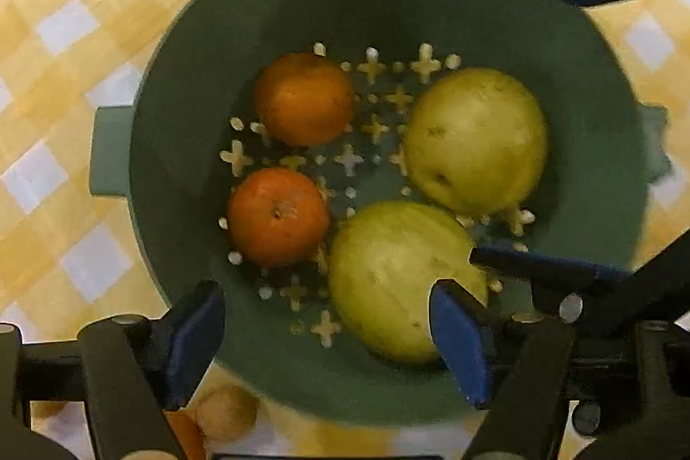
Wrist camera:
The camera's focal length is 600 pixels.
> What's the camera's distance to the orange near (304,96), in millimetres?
256 millimetres
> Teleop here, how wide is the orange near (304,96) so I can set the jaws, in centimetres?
4.5 centimetres
